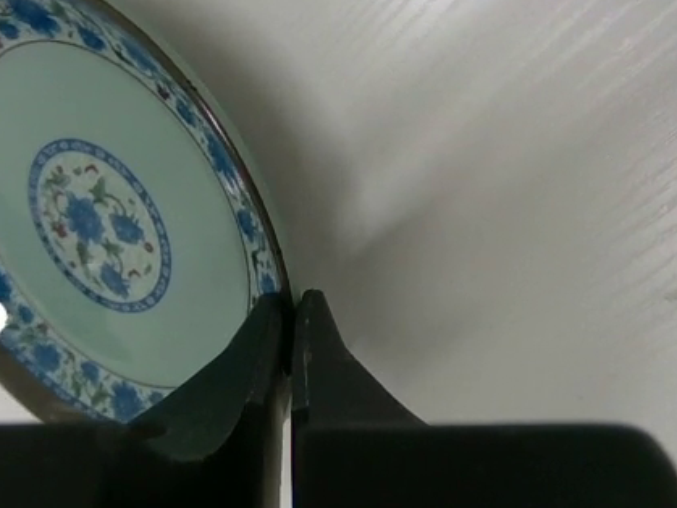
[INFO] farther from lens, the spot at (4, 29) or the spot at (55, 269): the spot at (55, 269)
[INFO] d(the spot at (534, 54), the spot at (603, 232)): 0.042 m
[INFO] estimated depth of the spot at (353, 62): 0.143 m
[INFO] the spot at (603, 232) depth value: 0.141 m
